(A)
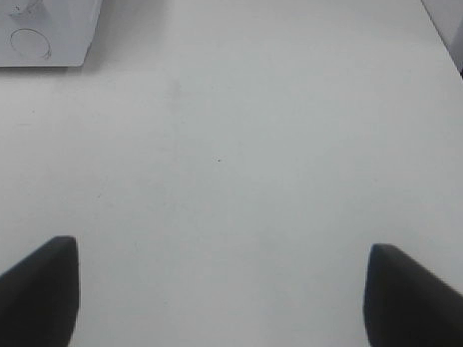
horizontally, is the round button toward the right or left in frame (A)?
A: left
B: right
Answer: A: left
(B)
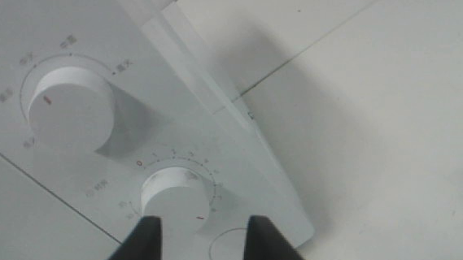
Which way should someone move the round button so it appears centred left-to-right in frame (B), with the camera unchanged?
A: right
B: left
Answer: A: right
